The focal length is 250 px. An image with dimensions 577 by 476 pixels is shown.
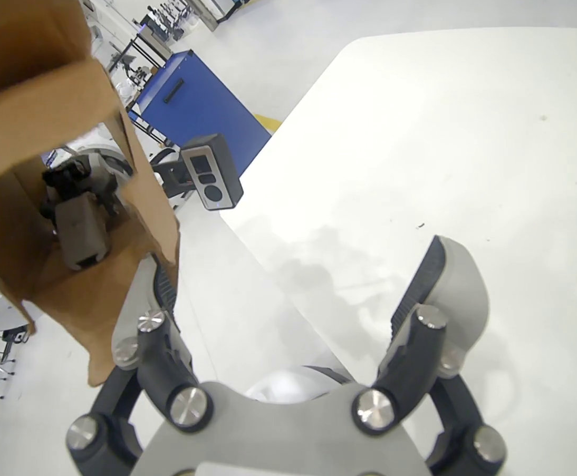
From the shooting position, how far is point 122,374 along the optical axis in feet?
0.249

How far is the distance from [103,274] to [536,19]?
203.1 centimetres

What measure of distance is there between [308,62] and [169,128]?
168.8 cm

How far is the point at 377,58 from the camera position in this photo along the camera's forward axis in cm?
57.4

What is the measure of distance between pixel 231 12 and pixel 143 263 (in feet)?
21.533

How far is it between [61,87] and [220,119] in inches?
56.26

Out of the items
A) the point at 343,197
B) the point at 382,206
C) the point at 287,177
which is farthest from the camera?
the point at 287,177

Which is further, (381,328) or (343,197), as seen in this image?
(343,197)

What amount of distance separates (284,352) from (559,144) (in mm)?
1103

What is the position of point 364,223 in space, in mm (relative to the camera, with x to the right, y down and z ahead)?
(123, -24, 404)

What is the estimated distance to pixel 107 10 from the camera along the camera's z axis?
14.788 feet

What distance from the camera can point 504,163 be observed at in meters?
0.327

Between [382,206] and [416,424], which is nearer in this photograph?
[416,424]

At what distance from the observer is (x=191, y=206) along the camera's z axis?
7.603 feet

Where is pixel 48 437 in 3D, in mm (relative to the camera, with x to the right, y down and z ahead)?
(-2171, 1817, 2014)

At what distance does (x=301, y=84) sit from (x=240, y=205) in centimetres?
196.9

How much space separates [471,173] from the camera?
34.5 cm

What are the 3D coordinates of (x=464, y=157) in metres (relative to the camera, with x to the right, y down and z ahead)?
(0.251, -0.114, 0.360)

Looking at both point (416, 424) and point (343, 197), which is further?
point (343, 197)

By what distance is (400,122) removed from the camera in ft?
1.486

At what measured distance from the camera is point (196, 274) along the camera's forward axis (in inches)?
70.34

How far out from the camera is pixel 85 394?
1.978 m

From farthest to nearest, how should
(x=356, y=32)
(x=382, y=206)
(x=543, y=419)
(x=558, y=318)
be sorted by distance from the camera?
(x=356, y=32), (x=382, y=206), (x=558, y=318), (x=543, y=419)
